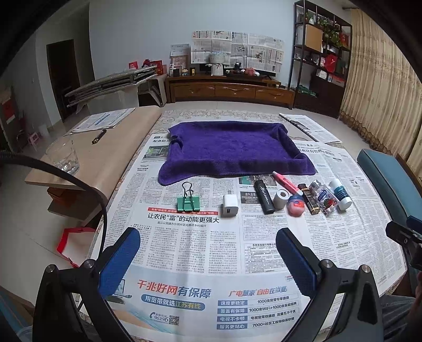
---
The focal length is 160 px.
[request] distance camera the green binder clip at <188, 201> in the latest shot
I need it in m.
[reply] 0.293 metres
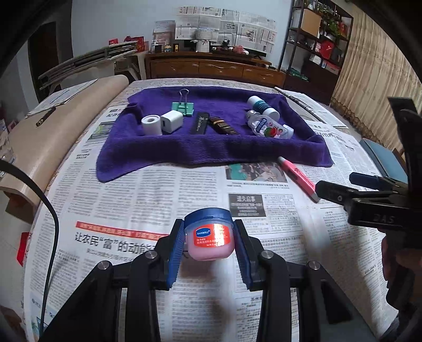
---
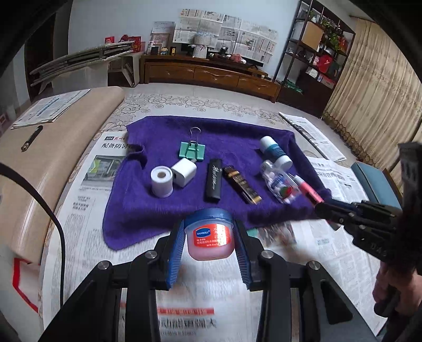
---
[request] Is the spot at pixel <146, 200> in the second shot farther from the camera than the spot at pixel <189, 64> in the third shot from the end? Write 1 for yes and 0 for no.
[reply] 0
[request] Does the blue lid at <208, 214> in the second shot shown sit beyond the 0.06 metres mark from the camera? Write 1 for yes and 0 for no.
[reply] 1
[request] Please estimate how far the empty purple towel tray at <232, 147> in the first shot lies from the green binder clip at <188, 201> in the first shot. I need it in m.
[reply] 0.220 metres
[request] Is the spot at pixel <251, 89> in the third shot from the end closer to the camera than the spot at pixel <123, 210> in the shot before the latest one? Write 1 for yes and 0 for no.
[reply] 0
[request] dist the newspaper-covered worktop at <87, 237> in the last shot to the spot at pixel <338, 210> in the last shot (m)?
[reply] 0.301 metres
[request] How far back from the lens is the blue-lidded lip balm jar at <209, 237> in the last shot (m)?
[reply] 0.104 metres
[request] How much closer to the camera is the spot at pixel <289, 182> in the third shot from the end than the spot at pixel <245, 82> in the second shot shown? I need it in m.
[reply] 1.454 metres
